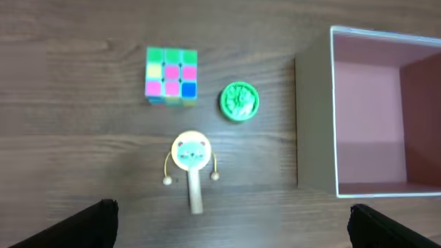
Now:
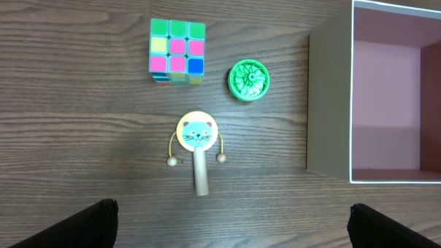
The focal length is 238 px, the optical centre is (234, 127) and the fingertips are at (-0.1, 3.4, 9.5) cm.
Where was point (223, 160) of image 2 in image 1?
[216, 178]
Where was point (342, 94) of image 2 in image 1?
[325, 113]
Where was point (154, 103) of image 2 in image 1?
[150, 124]
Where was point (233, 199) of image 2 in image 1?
[227, 216]
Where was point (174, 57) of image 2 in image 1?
[169, 82]
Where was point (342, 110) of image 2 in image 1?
[326, 128]
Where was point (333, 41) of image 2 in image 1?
[315, 65]
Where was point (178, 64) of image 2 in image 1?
[172, 88]
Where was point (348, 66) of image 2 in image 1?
[329, 88]
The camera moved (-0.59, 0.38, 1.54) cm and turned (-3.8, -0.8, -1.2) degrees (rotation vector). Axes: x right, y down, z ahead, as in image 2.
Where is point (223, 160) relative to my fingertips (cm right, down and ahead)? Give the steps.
In image 1: (216, 178)
Lens distortion: small
With the camera's turn undone = (216, 178) rotated by (3.8, 0.8, 1.2) degrees = (219, 161)
Disparity in x = 219 - 223 = -4 px, too small to triangulate
Estimated depth ≈ 30.0 cm
Right of the camera = (x - centre x) · depth / focal length = (223 - 234) · 30.0 / 238 = -1.4 cm
Down from the camera = (y - centre y) · depth / focal length = (160 - 127) · 30.0 / 238 = 4.2 cm
Offset = (right, down, depth) - fingertips = (-1.4, 4.2, 30.0) - (-0.1, 3.4, 9.5) = (-1.3, 0.8, 20.5) cm
Between the fingers? no
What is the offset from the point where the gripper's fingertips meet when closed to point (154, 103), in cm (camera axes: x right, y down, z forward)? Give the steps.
In image 1: (150, 124)
Lens distortion: small
With the camera's turn undone = (150, 124) rotated by (3.8, 0.8, 1.2) degrees = (154, 107)
Disparity in y = 107 - 103 = 4 px, too small to triangulate
Estimated depth ≈ 29.5 cm
Right of the camera = (x - centre x) · depth / focal length = (154 - 234) · 29.5 / 238 = -9.9 cm
Down from the camera = (y - centre y) · depth / focal length = (103 - 127) · 29.5 / 238 = -3.0 cm
Offset = (right, down, depth) - fingertips = (-9.9, -3.0, 29.5) - (-0.1, 3.4, 9.5) = (-9.8, -6.4, 20.0) cm
Between the fingers? no
